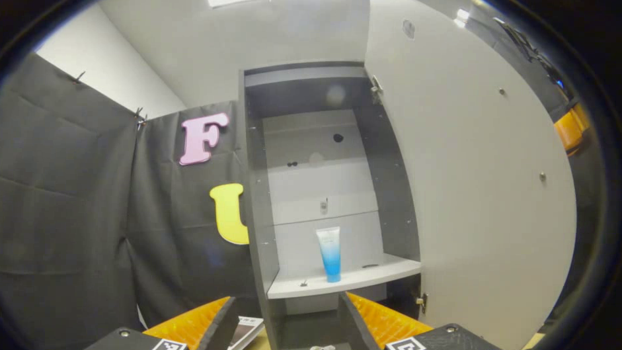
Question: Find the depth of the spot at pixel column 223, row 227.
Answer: 89.2 cm

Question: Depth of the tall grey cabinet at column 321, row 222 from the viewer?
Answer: 70.2 cm

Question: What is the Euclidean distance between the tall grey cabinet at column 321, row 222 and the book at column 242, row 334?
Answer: 52.5 cm

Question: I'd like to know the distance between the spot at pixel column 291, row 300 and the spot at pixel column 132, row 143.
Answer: 140.7 cm

